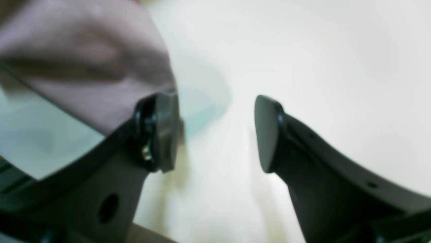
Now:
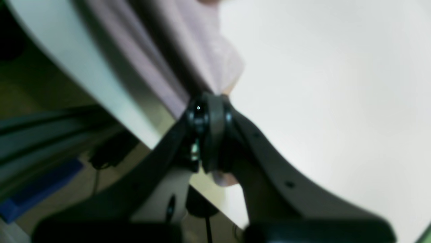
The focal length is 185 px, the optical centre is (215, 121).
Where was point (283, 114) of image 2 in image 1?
[239, 126]
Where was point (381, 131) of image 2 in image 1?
[365, 120]
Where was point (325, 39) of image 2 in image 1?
[270, 28]
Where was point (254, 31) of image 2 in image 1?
[178, 37]
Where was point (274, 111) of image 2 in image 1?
[228, 125]
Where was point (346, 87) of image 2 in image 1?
[310, 79]
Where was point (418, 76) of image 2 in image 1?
[395, 46]
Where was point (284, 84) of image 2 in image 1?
[231, 91]
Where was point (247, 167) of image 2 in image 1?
on the gripper
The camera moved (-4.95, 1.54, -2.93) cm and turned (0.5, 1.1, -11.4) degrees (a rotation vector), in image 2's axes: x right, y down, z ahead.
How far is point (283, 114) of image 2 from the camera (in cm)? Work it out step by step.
Same point in image 1: (239, 126)
Lens distortion: small
With the camera's turn undone = (239, 126) rotated by (-0.5, -1.1, 11.4) degrees = (234, 132)
Disparity in x = 234 - 283 = -49 px
Pixels from centre = 234 - 215 = 19 px
Depth = (focal length × move right - pixels from centre × move ahead) / disparity = (185 × (-4.95) - 19 × (-2.93)) / (-49) = (-915.75 - (-55.67)) / (-49) = -860.08 / (-49) = 17.6 cm
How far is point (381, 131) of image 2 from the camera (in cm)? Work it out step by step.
Same point in image 1: (365, 120)
Lens distortion: small
With the camera's turn undone = (365, 120) rotated by (-0.5, -1.1, 11.4) degrees = (356, 150)
Disparity in x = 356 - 381 = -25 px
Pixels from centre = 356 - 215 = 141 px
Depth = (focal length × move right - pixels from centre × move ahead) / disparity = (185 × (-4.95) - 141 × (-2.93)) / (-25) = (-915.75 - (-413.13)) / (-25) = -502.62 / (-25) = 20.1 cm
